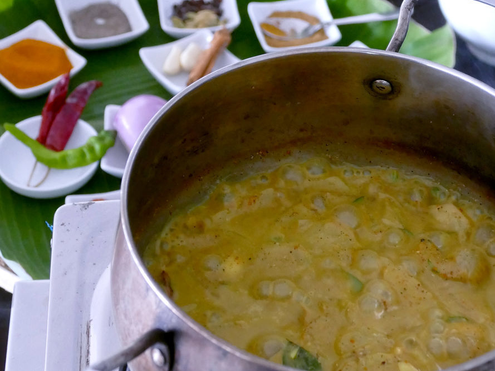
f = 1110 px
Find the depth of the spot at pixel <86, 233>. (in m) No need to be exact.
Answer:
0.71 m
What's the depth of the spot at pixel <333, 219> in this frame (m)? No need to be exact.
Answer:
0.69 m
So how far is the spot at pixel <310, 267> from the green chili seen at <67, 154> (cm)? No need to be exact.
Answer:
27 cm
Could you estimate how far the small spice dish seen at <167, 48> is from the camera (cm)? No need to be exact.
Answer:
97 cm
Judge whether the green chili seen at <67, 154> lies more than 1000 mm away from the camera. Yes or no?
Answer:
no
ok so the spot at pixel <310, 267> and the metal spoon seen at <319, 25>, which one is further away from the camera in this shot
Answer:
the metal spoon seen at <319, 25>
